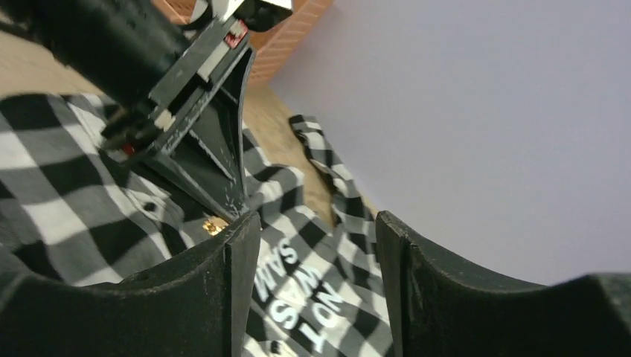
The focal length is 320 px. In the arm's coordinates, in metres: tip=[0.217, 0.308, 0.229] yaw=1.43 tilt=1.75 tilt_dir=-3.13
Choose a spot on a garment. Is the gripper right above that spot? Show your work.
Garment: at (101, 221)
Going straight down, the gripper lands: below the picture
Offset right in the picture ≈ -0.086 m
Offset up in the picture ≈ 0.110 m
Picture right, in the arm's axes = (cos(yaw), sin(yaw)) = (cos(1.43), sin(1.43)) = (0.140, 0.990)
Picture up, in the arm's axes = (-sin(yaw), cos(yaw)) = (-0.990, 0.140)
Move = offset right × picture right + offset up × picture up = -0.086 × (0.140, 0.990) + 0.110 × (-0.990, 0.140) = (-0.121, -0.070) m
Target = tip + move = (0.217, 0.308) + (-0.121, -0.070) = (0.096, 0.238) m
Length of the move = √((-0.121)² + (-0.070)²) = 0.140 m
Lined up (within 0.02 m)? 0.140 ≥ 0.02, so no
